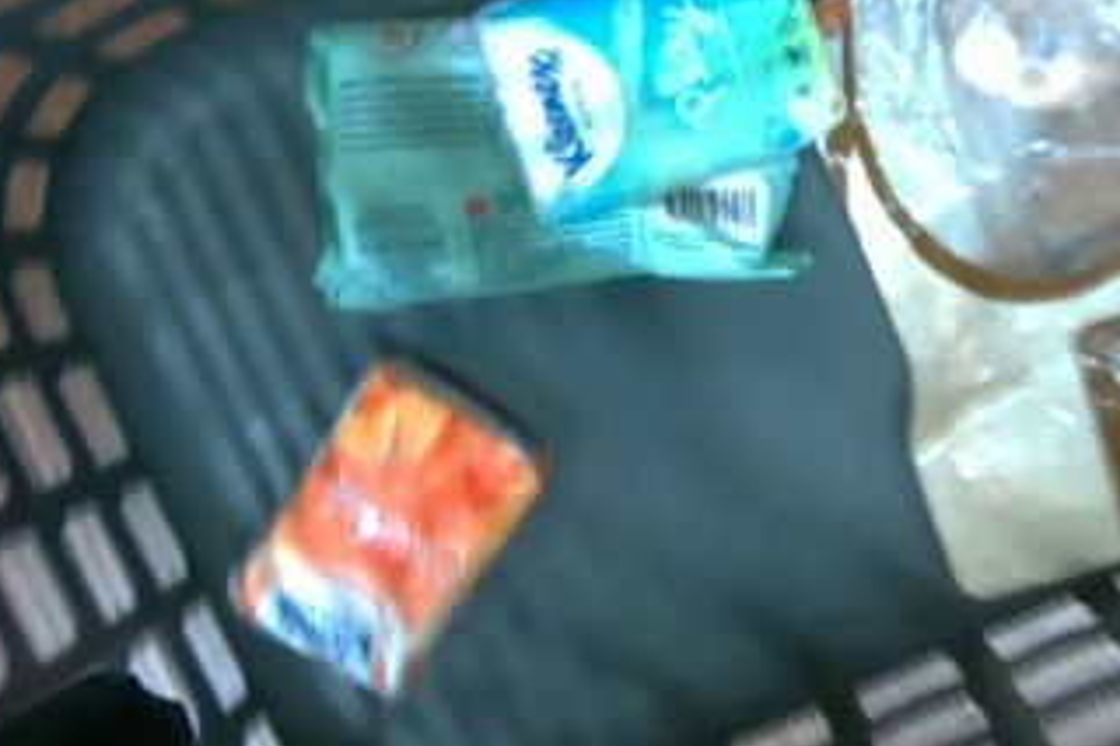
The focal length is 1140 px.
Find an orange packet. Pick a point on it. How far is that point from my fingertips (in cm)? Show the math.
Where the fingertips would meet: pixel (667, 745), depth: about 9.5 cm
Orange packet: pixel (421, 481), depth: about 28.9 cm
Ahead = object depth - fingertip depth = 28.9 - 9.5 = 19.4 cm
Right of the fingertips: about -6.4 cm
Down from the fingertips: about 0.1 cm
Total distance = sqrt(ahead^2 + right^2 + down^2) = sqrt(19.4^2 + (-6.4)^2 + 0.1^2) = 20.4 cm
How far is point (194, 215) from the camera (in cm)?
31.2
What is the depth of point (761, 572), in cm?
31.5
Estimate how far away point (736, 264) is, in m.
0.288
